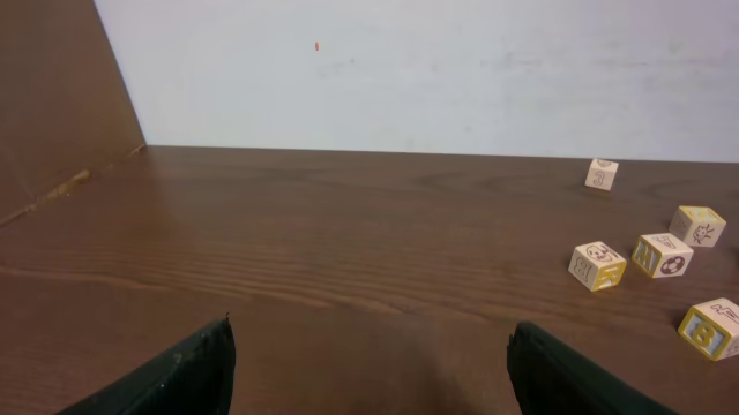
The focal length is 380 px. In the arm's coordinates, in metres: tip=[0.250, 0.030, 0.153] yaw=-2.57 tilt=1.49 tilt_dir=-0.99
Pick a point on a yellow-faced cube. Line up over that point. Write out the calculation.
Yellow-faced cube: pixel (596, 264)
Going straight down, the gripper lands: below the image
Offset right in the image: about 0.189 m
Offset up in the image: about 0.186 m
Image right, in the arm's axes = (cos(yaw), sin(yaw)) = (cos(-2.57), sin(-2.57)) = (-0.841, -0.541)
Image up, in the arm's axes = (-sin(yaw), cos(yaw)) = (0.541, -0.841)
Move = offset right * image right + offset up * image up = 0.189 * (-0.841, -0.541) + 0.186 * (0.541, -0.841) = (-0.058, -0.259) m
Goal = tip + move = (0.250, 0.030) + (-0.058, -0.259) = (0.192, -0.229) m
Length of the move = sqrt((-0.058)^2 + (-0.259)^2) = 0.265 m
Lined up already (within 0.02 m)? 0.265 >= 0.02, so no
